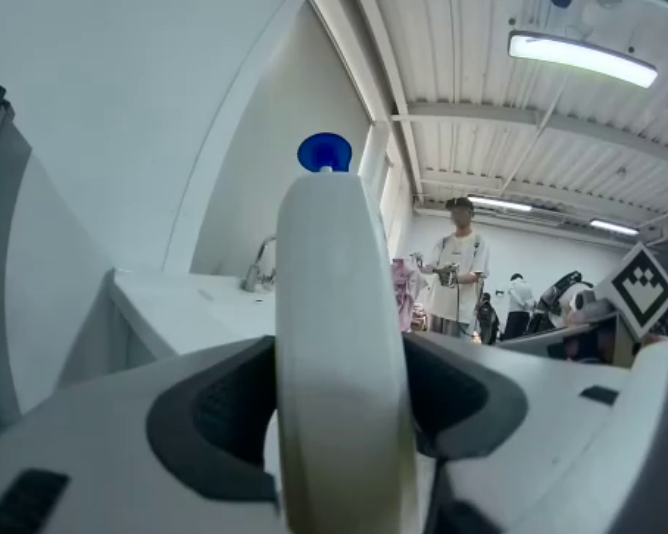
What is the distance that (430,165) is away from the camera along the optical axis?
319.3 cm

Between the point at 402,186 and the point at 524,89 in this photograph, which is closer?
the point at 524,89

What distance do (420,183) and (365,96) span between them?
2166 millimetres

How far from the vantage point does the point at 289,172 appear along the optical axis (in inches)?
47.28

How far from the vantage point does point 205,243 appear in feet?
2.835

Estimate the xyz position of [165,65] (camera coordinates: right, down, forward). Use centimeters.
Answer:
(-48.1, -53.0, 36.9)

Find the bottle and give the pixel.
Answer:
[340, 333]

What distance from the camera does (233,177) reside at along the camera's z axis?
0.882 metres

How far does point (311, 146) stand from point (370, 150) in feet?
7.625

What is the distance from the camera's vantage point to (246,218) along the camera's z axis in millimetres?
1027

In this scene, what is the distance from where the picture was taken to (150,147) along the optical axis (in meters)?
0.448

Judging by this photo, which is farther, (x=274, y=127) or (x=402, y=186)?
(x=402, y=186)

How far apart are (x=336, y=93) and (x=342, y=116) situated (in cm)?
20.6

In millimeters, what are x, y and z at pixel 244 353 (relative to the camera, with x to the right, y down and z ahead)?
(-39, 39, 94)

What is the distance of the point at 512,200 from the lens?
310.8 centimetres

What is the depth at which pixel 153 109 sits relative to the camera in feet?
1.337

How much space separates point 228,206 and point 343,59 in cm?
148.8

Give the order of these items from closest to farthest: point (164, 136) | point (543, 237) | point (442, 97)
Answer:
1. point (164, 136)
2. point (442, 97)
3. point (543, 237)
